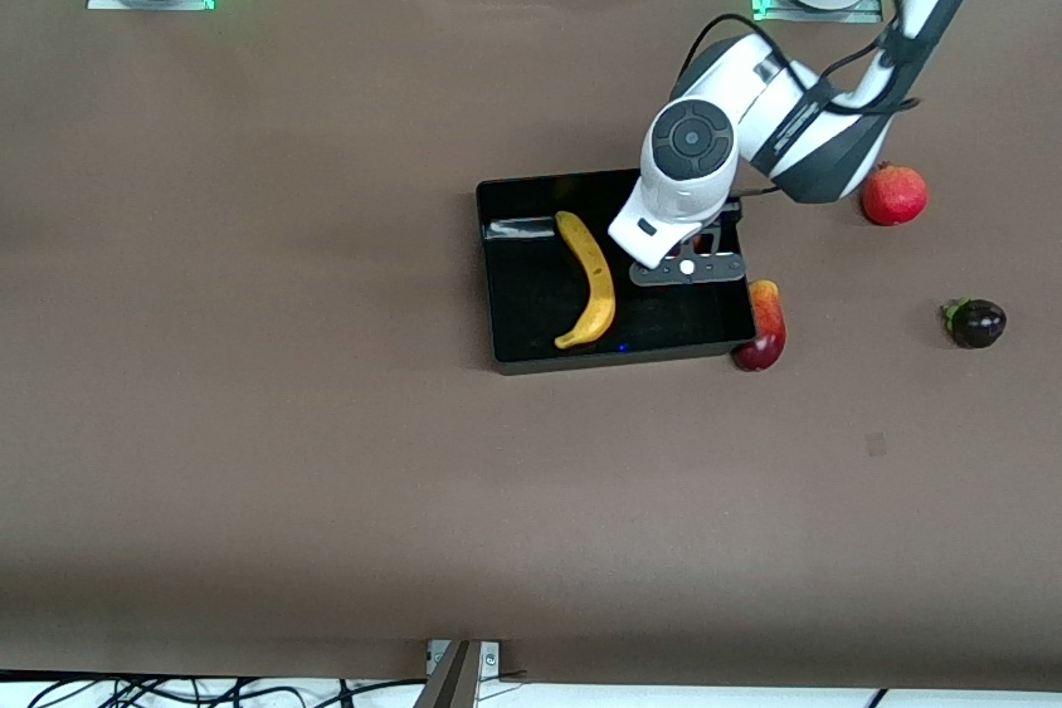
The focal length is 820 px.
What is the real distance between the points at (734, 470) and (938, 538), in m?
0.26
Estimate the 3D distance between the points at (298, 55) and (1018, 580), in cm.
118.7
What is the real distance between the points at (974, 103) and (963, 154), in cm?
8.9
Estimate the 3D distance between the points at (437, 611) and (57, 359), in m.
0.59
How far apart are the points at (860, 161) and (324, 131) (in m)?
0.75
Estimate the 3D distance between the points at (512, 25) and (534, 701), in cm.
91.7
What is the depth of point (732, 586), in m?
0.99
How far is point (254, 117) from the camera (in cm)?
119.9
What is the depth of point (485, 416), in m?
1.06
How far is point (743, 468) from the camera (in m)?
1.03
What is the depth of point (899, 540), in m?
1.01
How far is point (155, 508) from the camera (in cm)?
101.8
